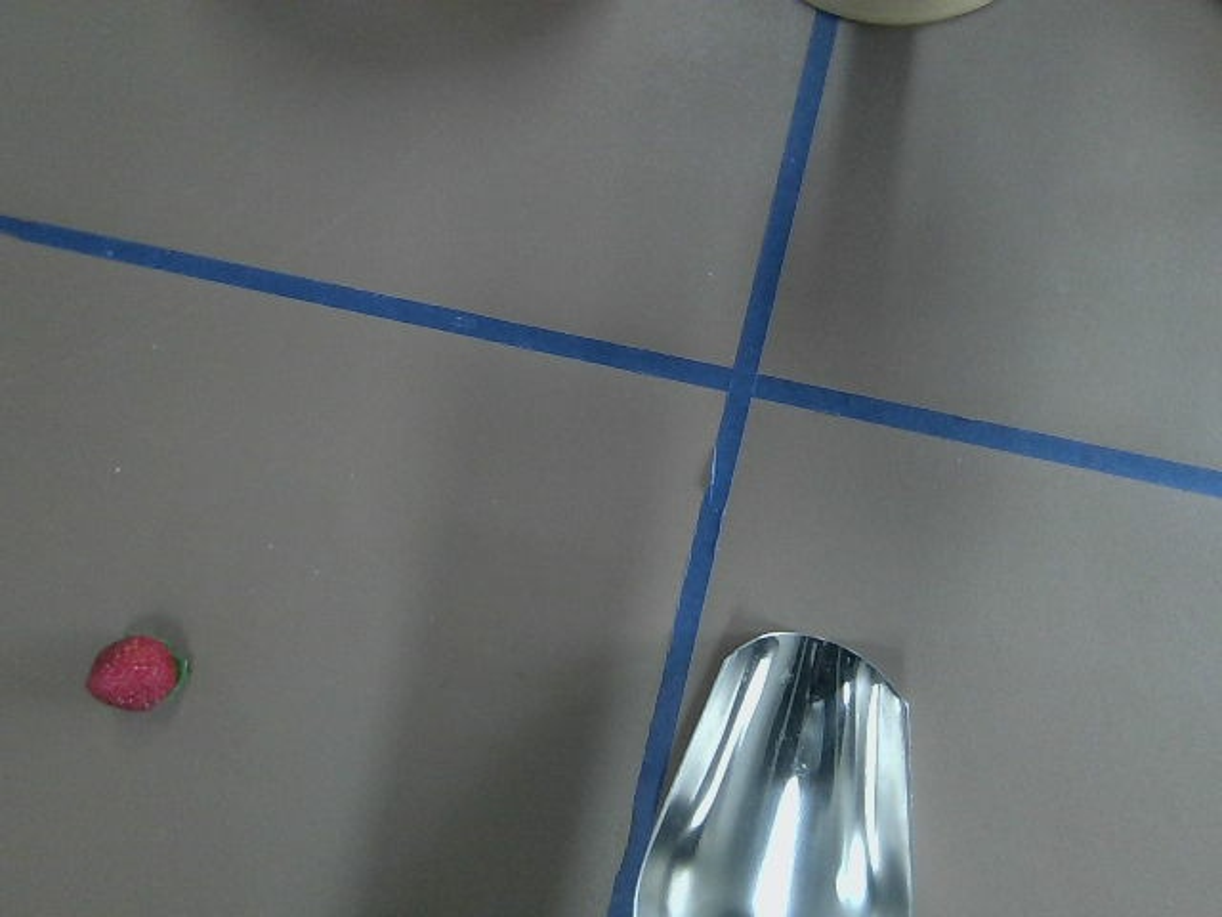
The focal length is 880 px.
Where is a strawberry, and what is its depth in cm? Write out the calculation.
Pixel: (138, 673)
Endpoints: (105, 648), (162, 700)
Span in pixels = sqrt((162 - 105)**2 + (700 - 648)**2) = 77 px
Actual span ~ 3.1 cm
Depth = focal length * actual span / span in pixels = 880 * 3.1 / 77 = 35.4 cm
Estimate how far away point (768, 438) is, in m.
0.359
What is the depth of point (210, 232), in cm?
39.0
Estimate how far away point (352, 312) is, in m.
0.381
